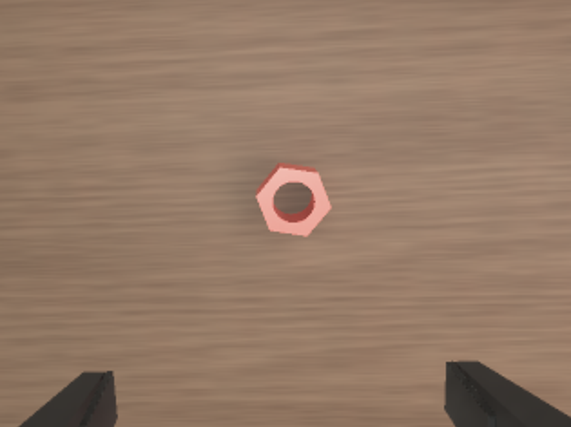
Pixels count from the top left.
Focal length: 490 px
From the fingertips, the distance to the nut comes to 10.2 cm.
